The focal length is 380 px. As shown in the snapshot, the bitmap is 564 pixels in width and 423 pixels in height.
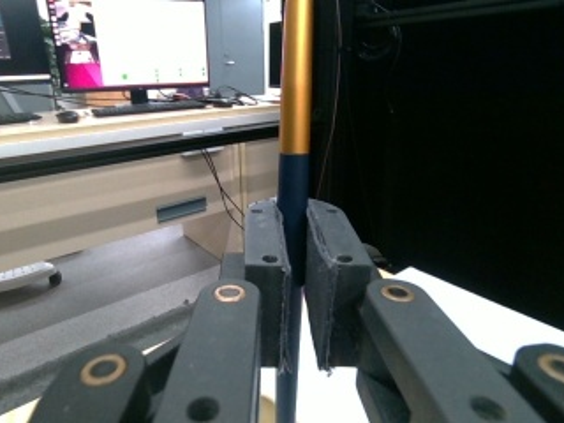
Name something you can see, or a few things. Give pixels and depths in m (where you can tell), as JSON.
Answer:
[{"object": "keyboard", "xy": [145, 106], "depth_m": 1.500}, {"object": "long workbench", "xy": [57, 143]}, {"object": "stick", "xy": [296, 106]}]

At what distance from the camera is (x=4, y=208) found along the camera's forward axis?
108.9 centimetres

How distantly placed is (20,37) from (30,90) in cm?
26.1

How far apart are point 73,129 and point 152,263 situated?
0.885m

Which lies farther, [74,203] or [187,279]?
[187,279]

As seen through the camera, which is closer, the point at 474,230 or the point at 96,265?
the point at 474,230

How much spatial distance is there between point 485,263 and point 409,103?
570mm

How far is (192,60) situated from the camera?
5.370ft

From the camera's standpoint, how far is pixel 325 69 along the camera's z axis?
1.298 metres

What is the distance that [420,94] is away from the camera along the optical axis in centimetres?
127.3

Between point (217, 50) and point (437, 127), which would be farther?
point (217, 50)

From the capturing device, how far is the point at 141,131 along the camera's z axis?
3.468 feet

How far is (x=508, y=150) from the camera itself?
3.637 feet

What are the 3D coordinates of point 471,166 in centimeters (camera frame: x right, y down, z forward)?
(57.0, -13.6, 120.0)

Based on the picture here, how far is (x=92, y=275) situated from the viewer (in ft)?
5.704

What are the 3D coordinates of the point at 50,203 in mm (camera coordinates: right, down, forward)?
(-743, -25, 1167)

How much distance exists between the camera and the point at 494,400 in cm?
4.7

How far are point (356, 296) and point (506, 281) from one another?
1.322m
